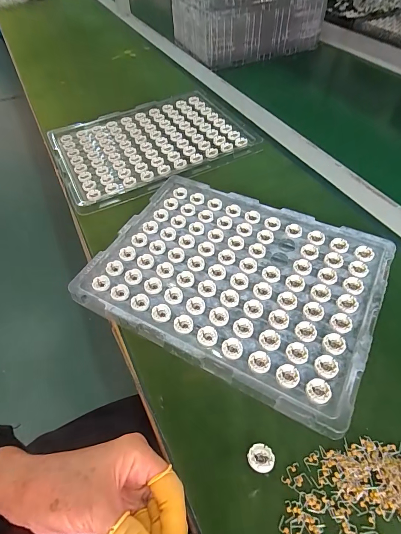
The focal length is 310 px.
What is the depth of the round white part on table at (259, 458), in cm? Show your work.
Edge pixels: (261, 443), (261, 473)
Actual size ~ 2.8 cm
Size in pixels = 473 - 443 = 30 px
Distance = focal length * actual size / size in pixels = 310 * 2.8 / 30 = 28.9 cm
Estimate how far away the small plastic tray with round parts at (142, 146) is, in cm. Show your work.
Edge pixels: (59, 175), (245, 123)
Actual size ~ 36.8 cm
Size in pixels = sqrt((245 - 59)**2 + (175 - 123)**2) = 193 px
Distance = focal length * actual size / size in pixels = 310 * 36.8 / 193 = 59.1 cm
